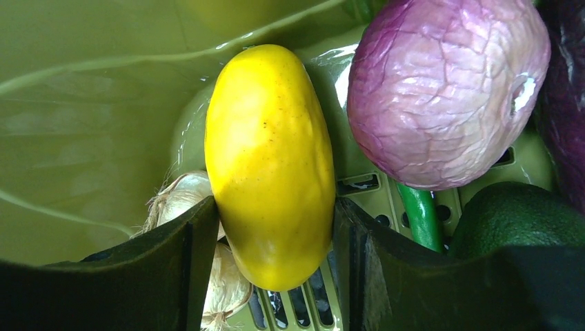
I'd like to know which is nearer the camera: the green stalk near x=417, y=198 or the yellow lemon-like food near x=269, y=156.
[A] the yellow lemon-like food [B] the green stalk
-> A
Quick one: is the yellow lemon-like food near x=269, y=156 under 7 cm wide?
[A] No [B] Yes
-> B
How long would the yellow lemon-like food near x=269, y=156 be if I held it up to a ruler?
[A] 75.9 cm [B] 10.4 cm [C] 20.2 cm [D] 39.1 cm
-> B
